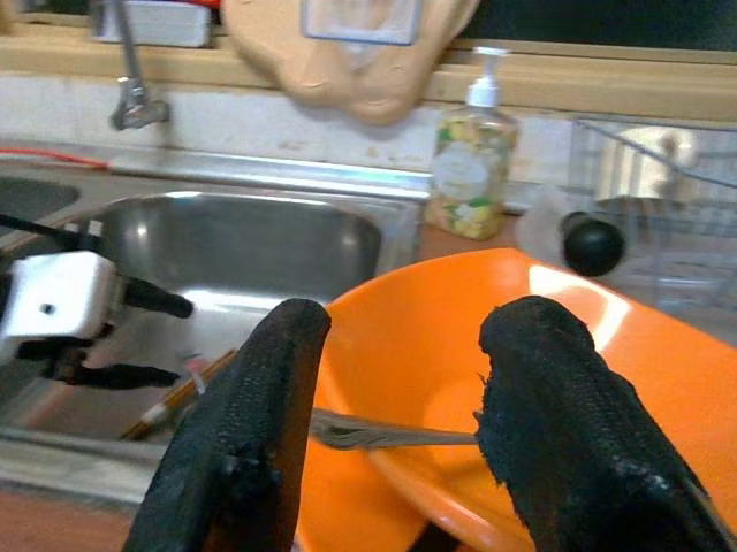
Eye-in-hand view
Q1. Tell me the distance between the spot at pixel (84, 372) and the spot at pixel (435, 285). (Unit: mm) Tell me briefly.
A1. About 221 mm.

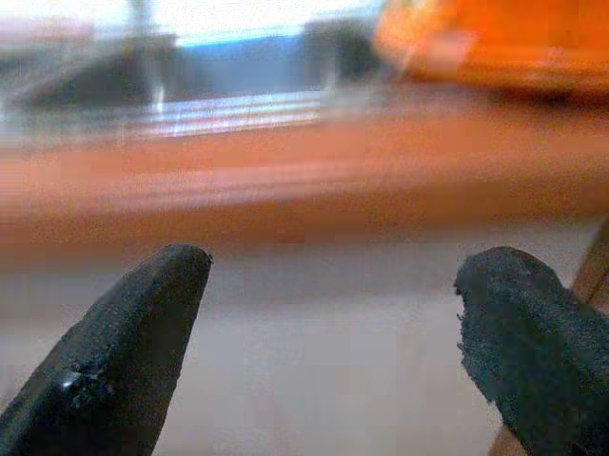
Q2. Tell me the distance between the spot at pixel (520, 163) and the spot at pixel (343, 167). (Unit: mm) Tell me briefly.
A2. About 74 mm.

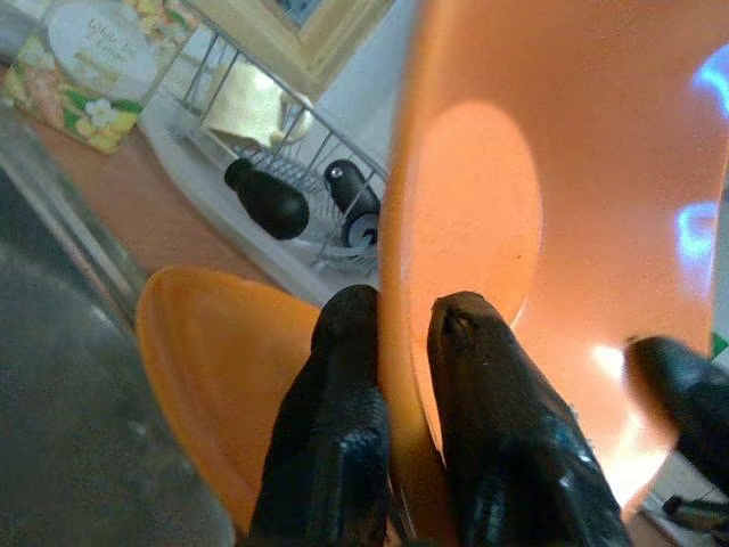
Q3. Tell me the distance between the spot at pixel (18, 147) and the spot at pixel (660, 399). (Unit: mm) Tell me briefly.
A3. About 334 mm.

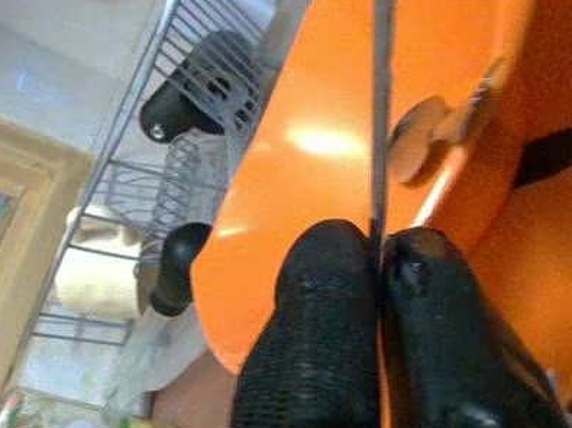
Q4. Tell me the distance between the spot at pixel (367, 237) and the spot at pixel (93, 427). (Unit: mm) Tell me briefly.
A4. About 361 mm.

